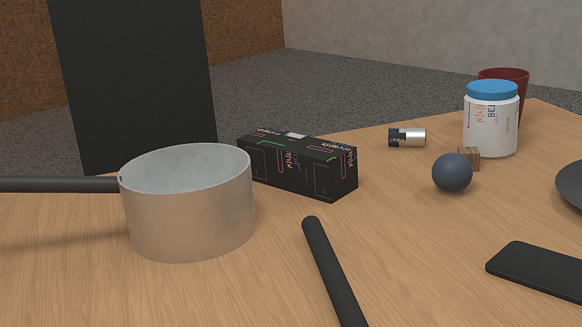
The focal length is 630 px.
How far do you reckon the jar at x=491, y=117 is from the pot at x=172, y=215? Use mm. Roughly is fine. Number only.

513

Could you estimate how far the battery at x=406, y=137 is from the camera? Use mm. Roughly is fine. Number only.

1049

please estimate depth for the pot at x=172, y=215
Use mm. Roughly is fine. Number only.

742

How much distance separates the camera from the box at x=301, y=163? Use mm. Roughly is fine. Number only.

900

